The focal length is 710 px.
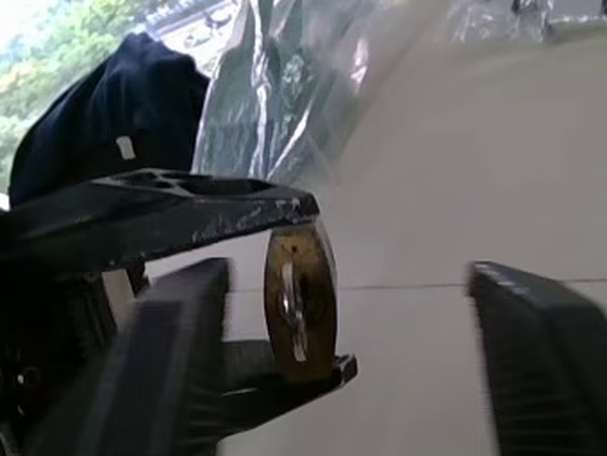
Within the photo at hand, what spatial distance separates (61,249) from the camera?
0.14 metres

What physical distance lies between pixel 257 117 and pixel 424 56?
13.5cm

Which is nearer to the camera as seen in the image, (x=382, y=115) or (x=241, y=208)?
(x=241, y=208)

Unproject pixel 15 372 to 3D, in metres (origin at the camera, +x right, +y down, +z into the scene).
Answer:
(-0.063, 0.031, 0.151)

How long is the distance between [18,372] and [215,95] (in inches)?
18.94

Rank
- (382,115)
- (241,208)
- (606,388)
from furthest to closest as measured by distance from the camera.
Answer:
(382,115)
(241,208)
(606,388)

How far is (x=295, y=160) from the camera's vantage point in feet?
1.80

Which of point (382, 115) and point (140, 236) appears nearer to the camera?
point (140, 236)

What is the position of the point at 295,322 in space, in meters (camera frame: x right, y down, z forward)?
(-0.002, 0.017, 0.127)

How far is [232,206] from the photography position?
0.12m

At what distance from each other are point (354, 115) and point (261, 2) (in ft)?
0.44

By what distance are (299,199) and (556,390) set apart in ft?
0.20

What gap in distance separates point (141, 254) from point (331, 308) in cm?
3.6

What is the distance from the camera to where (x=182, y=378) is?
0.229 ft

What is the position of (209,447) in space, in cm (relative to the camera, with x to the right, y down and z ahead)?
(-1.0, 2.3, 7.2)

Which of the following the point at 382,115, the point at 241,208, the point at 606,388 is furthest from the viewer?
the point at 382,115

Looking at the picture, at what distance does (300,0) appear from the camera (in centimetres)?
58.4

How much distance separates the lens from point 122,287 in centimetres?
17.4

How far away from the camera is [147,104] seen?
37.61 inches

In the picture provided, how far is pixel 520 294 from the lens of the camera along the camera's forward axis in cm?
8.6

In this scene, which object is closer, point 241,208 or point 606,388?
point 606,388

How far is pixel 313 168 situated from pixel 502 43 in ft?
0.53

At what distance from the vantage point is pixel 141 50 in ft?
3.21
